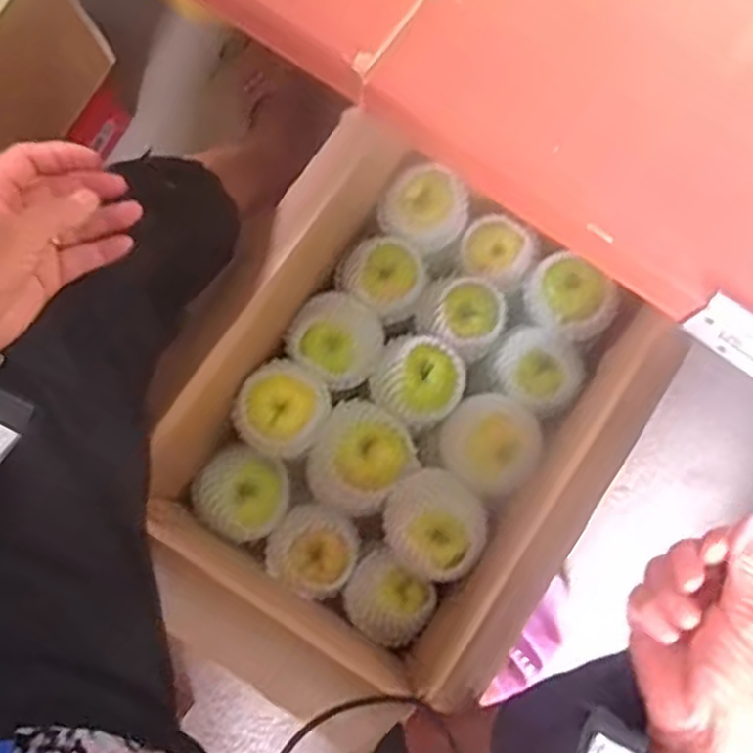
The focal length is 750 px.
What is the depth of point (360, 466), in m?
0.612
